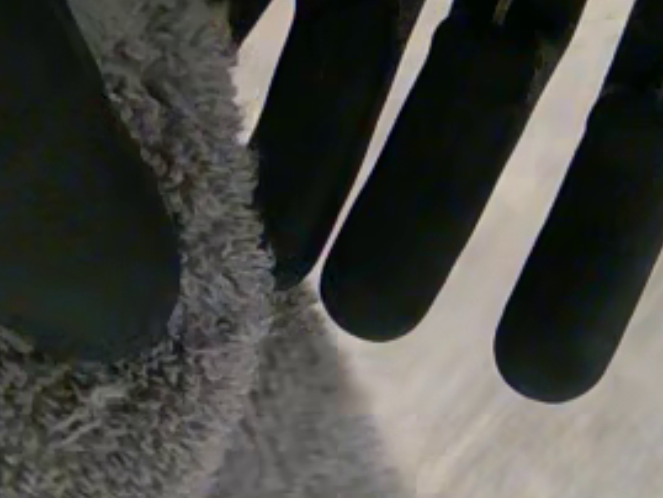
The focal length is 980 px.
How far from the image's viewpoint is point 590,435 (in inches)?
21.30

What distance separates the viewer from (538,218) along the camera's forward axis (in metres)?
0.59

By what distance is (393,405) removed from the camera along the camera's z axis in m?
0.60

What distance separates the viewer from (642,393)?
536mm

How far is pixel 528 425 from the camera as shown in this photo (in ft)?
1.83

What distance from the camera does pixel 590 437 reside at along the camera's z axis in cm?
54.1

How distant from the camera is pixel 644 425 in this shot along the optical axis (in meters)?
0.53
